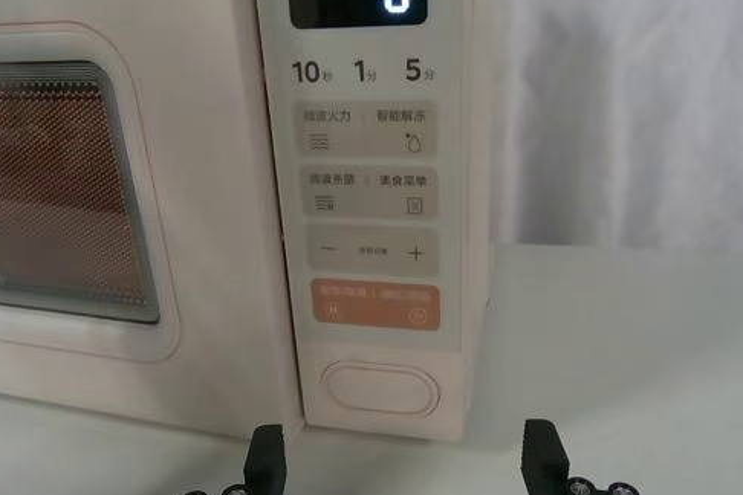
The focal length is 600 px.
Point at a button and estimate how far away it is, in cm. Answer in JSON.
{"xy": [373, 388], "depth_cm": 29.0}
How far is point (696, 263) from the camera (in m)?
0.48
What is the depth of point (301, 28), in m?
0.23
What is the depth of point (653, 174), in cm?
56.5
